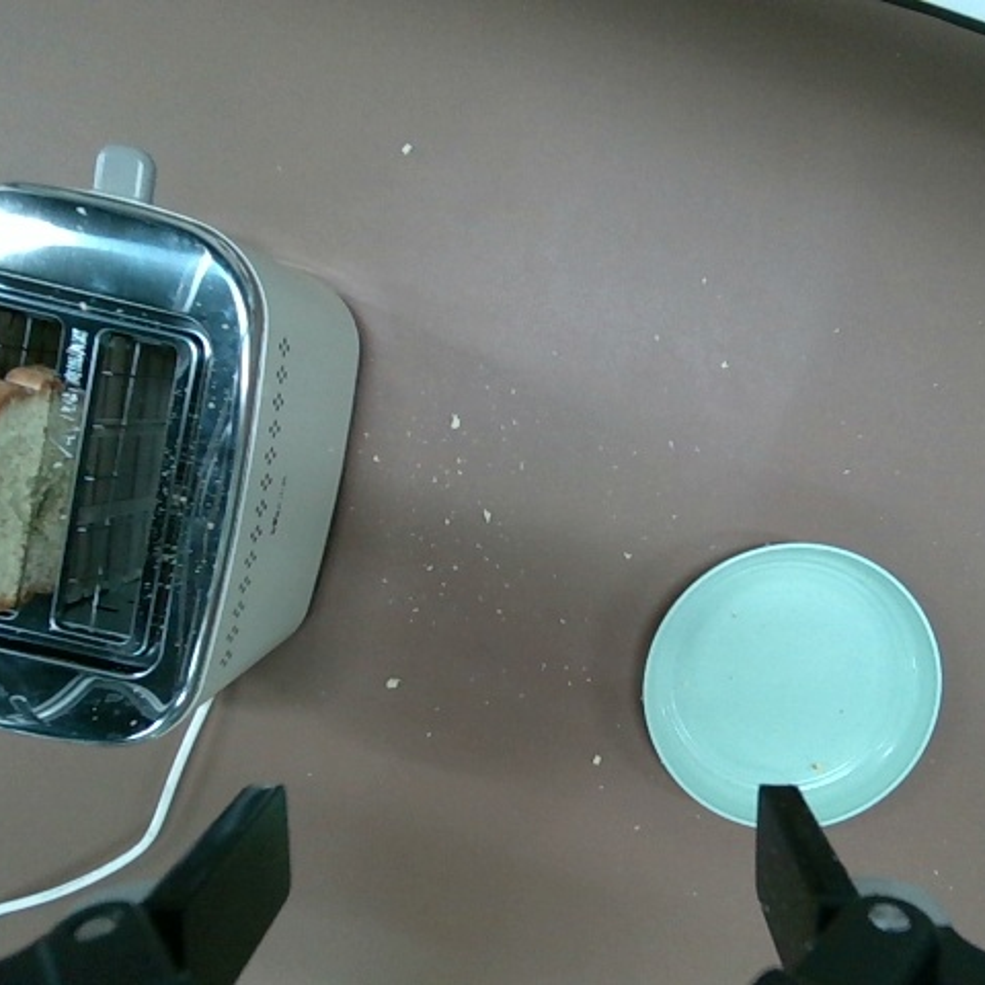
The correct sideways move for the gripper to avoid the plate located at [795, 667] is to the left.
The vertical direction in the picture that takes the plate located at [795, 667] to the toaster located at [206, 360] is up.
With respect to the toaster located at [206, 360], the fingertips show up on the right side of the frame.
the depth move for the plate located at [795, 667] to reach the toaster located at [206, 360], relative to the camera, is closer
